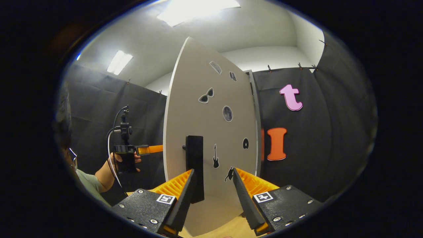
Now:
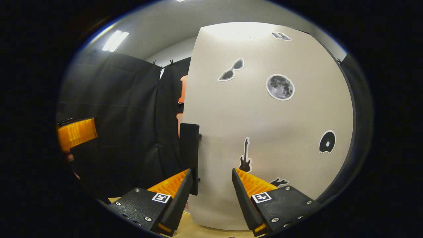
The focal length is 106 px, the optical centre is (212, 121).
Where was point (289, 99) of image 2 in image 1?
[231, 121]
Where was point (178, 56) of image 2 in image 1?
hidden
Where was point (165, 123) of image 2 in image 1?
hidden
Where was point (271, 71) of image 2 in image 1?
[222, 103]
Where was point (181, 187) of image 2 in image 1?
on the gripper
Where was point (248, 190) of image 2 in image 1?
on the gripper
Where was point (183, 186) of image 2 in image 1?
on the gripper
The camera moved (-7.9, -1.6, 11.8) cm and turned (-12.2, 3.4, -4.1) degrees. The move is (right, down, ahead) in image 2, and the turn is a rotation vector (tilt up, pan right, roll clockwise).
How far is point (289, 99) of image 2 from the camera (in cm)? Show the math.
Same point in image 1: (231, 121)
Lens distortion: too large to triangulate
Depth ≈ 12.2 cm
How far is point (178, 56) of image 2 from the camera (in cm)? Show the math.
Same point in image 1: hidden, so can't triangulate
Depth ≈ 135.1 cm
